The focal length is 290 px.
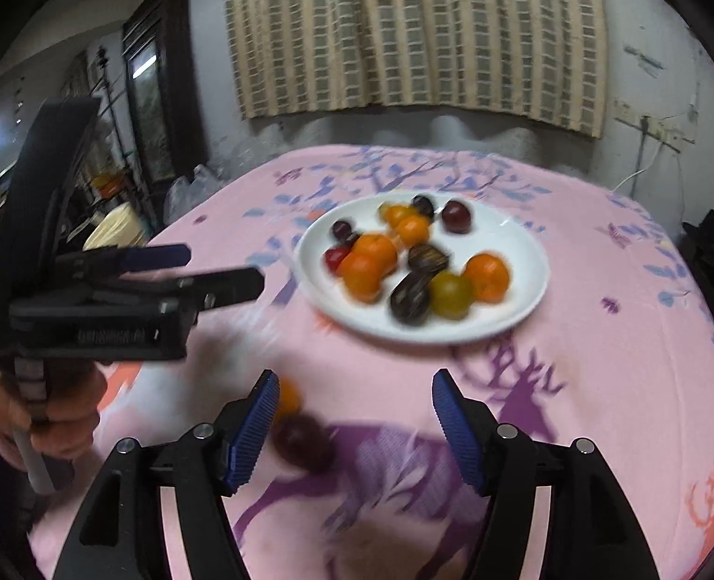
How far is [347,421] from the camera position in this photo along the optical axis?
17.8 centimetres

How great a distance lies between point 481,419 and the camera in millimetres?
81

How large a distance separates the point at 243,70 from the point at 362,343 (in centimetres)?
129.5

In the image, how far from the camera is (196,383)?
0.21 meters

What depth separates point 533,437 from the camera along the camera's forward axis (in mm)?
147

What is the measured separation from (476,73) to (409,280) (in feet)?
2.73

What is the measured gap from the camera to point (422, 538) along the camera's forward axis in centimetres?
11.4

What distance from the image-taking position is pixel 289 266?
0.32 meters

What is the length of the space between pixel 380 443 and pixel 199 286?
14.0 centimetres

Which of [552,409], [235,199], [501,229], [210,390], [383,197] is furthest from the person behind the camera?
[235,199]

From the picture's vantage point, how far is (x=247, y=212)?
432mm

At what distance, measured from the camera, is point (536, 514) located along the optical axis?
4.23 inches

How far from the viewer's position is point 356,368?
0.21 m

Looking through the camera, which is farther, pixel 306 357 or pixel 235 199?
pixel 235 199

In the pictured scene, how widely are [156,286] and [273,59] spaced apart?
117.8cm

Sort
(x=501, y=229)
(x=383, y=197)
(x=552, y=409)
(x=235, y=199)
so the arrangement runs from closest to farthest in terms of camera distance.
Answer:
(x=552, y=409), (x=501, y=229), (x=383, y=197), (x=235, y=199)

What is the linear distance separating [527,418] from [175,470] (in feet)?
0.66

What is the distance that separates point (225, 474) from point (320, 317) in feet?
0.63

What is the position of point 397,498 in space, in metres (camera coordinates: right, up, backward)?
(0.024, -0.122, -0.136)

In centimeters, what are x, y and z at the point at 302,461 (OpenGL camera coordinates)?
(-3.1, -9.7, -14.1)

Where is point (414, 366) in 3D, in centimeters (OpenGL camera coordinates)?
(4.3, -5.6, -20.4)

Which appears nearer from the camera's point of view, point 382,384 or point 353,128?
point 382,384

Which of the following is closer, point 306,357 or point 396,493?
point 396,493
